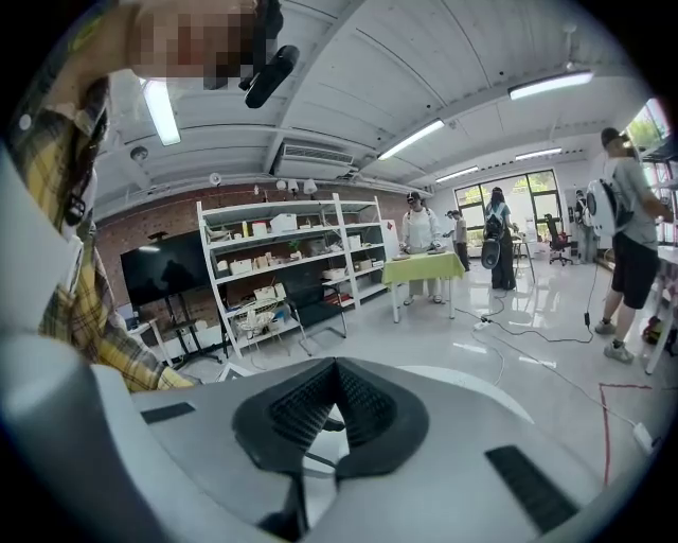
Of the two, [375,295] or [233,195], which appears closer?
[233,195]

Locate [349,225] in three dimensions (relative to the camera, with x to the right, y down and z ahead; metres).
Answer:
(0.176, -0.906, 2.677)

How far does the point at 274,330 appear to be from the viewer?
199.2 centimetres

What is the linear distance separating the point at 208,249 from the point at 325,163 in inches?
88.67

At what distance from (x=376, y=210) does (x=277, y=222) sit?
2.116 metres

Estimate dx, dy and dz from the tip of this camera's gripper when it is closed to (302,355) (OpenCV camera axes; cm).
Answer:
(-40.2, 82.3, 156.7)

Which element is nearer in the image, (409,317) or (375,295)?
(409,317)

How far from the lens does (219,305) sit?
5.327ft

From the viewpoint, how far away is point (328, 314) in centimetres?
166.8

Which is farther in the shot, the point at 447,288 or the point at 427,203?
the point at 427,203

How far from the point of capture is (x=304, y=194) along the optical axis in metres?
2.761

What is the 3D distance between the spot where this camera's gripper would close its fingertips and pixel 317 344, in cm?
193.6

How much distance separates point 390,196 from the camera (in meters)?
4.191

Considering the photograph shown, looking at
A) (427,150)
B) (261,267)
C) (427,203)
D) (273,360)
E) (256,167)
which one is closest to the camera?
(273,360)

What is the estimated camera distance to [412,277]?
1.729 metres

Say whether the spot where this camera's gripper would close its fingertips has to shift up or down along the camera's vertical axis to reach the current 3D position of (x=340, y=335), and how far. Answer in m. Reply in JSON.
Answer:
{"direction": "down", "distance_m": 0.688}

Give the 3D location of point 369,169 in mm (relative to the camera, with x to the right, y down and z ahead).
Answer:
(723, -2594, 3354)

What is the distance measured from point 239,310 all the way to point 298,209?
66.19 inches

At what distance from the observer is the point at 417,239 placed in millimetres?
2080

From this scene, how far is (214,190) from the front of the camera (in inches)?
78.52

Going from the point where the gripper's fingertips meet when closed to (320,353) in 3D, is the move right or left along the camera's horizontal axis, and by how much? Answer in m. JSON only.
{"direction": "left", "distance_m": 0.196}

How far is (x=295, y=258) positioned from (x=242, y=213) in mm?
947

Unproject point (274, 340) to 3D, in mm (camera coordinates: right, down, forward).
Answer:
(-895, 883, 2070)

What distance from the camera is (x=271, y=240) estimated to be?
2262 millimetres

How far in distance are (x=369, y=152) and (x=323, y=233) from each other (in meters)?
1.758

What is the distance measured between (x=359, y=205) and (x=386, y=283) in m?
1.806

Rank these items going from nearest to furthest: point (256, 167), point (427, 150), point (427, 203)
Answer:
point (256, 167)
point (427, 150)
point (427, 203)
